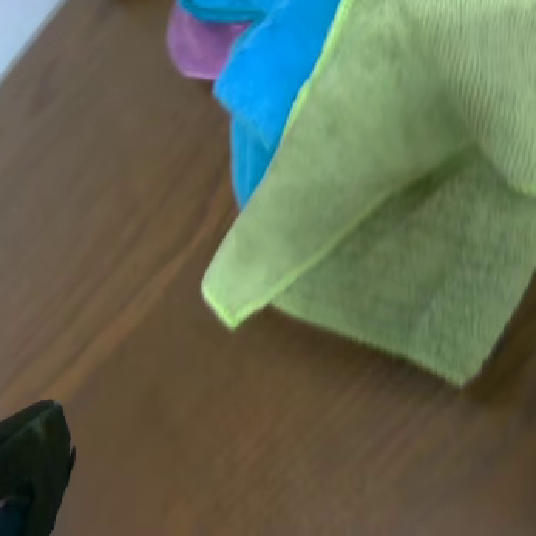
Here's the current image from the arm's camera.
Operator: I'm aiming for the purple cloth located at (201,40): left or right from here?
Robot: Left for the purple cloth located at (201,40).
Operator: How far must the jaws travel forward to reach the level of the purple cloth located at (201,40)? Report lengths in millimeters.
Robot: 242mm or so.
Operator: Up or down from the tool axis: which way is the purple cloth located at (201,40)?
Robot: The gripper should go up.
